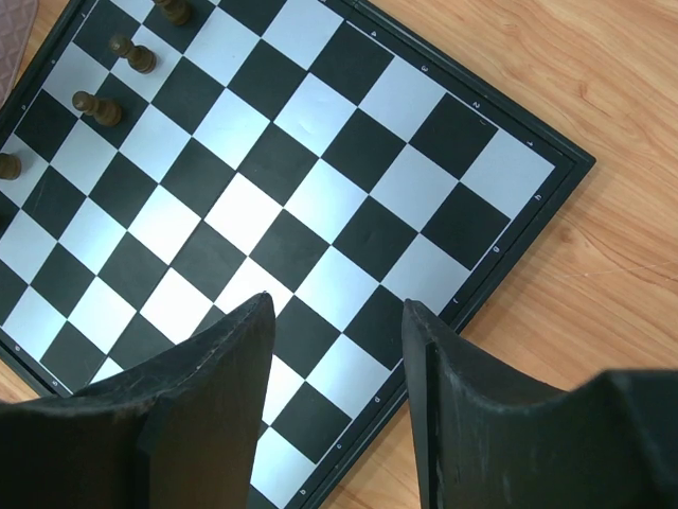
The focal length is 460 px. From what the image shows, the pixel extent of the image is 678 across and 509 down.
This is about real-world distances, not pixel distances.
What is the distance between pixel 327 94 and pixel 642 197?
0.612 feet

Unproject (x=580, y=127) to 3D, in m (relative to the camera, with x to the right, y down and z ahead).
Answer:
(0.138, -0.072, 0.253)

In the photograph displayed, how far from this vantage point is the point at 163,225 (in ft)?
0.92

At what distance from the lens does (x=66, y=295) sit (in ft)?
0.96

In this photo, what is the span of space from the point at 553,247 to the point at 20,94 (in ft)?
1.14

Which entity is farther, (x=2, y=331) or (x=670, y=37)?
(x=2, y=331)

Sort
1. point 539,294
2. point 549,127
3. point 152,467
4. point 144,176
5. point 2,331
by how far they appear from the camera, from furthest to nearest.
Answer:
point 2,331, point 144,176, point 539,294, point 549,127, point 152,467

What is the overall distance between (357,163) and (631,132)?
0.510 ft

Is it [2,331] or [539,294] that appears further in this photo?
[2,331]

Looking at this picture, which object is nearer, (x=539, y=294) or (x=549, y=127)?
(x=549, y=127)

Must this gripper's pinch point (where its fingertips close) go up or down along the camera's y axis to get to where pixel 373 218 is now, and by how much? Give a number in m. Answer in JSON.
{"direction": "up", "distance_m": 0.037}

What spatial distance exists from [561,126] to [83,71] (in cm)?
29.6

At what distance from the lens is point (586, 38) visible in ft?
0.83

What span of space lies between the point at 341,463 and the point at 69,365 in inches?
7.22

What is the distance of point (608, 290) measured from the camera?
0.25m

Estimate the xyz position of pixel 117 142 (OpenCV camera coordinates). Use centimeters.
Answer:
(-13.8, -7.0, 28.6)

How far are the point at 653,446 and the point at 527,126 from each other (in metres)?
0.24

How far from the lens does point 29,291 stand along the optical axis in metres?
0.30

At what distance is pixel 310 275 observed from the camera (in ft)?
0.86

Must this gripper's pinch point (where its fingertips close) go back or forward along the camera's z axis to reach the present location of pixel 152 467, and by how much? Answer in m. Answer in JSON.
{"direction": "back", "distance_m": 0.087}

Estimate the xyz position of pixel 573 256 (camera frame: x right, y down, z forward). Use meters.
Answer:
(0.134, 0.001, 0.254)

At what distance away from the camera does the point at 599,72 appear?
25.1cm

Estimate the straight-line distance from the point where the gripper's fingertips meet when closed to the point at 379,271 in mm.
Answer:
108

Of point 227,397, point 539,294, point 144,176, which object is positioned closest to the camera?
point 227,397

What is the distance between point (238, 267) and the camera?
0.27m

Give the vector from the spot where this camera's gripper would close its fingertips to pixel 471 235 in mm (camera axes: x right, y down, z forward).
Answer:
(73, -27, 96)

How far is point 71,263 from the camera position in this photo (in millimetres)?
293
